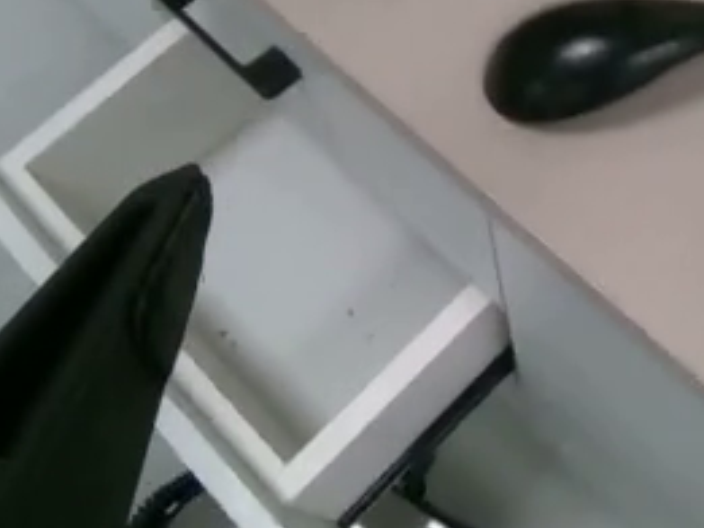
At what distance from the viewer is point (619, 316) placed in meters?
0.25

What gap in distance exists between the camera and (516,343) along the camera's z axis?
1.712 ft

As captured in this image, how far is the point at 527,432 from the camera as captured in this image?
3.147 feet

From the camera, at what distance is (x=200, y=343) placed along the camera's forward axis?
0.72m

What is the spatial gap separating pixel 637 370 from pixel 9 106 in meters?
1.14

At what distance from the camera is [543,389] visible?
579 mm

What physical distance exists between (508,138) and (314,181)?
47.5cm

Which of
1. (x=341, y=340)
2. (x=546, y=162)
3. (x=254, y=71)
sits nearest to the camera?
(x=546, y=162)

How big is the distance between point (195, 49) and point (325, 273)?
19.5 cm

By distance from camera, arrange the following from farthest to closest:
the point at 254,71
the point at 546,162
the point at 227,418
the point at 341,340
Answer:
the point at 341,340 > the point at 227,418 > the point at 254,71 > the point at 546,162

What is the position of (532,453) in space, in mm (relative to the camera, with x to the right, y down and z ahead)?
(199, 209, 958)

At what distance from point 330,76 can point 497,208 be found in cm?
8.1

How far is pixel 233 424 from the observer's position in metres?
0.57

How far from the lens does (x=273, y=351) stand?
0.70 m

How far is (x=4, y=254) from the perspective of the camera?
1226mm

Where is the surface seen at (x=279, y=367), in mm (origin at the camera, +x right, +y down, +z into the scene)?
(-52, 80, 700)

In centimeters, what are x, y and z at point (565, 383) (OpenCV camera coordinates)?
(12.1, 6.8, 49.0)

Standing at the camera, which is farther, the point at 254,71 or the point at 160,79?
the point at 160,79

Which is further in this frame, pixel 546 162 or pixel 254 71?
pixel 254 71

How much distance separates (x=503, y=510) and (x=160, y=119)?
0.55 metres

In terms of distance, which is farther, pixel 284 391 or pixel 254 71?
pixel 284 391

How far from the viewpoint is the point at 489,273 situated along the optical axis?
42.7cm

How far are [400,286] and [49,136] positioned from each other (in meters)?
0.27
